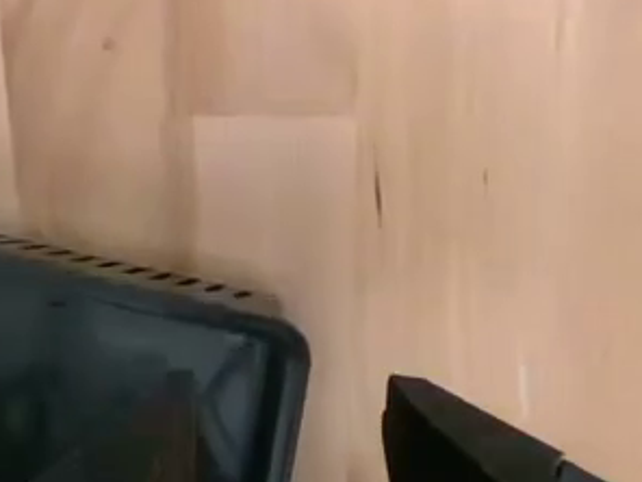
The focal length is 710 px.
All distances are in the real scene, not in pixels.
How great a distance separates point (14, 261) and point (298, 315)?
0.071 m

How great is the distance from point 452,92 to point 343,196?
1.33 inches

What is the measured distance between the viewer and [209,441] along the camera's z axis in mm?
190

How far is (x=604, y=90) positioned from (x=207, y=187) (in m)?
0.092

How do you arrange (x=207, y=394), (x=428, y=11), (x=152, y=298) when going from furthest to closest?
(x=207, y=394) > (x=428, y=11) > (x=152, y=298)

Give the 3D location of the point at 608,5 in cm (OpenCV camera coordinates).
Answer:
(5.9, -4.8, 15.6)

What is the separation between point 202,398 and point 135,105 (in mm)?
79

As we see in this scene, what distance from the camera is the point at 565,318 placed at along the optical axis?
0.171 metres

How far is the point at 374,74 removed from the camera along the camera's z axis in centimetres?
16.6

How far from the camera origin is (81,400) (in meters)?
0.193

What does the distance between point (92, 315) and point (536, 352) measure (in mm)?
115

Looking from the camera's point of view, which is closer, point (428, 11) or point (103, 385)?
point (428, 11)

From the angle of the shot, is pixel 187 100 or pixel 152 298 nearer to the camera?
pixel 152 298

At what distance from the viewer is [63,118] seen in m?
0.179

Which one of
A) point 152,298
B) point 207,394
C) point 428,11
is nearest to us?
point 152,298

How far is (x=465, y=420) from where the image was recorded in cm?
8.9

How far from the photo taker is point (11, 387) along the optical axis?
19.6cm

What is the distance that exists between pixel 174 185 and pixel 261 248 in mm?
28

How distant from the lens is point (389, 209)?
0.172 meters

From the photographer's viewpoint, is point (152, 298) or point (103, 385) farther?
point (103, 385)

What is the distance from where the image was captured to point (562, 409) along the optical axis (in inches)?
6.93

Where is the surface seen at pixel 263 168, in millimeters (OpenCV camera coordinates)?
(-15, -18, 174)

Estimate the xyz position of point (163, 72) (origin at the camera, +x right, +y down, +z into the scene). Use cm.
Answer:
(-3.9, -4.1, 17.3)
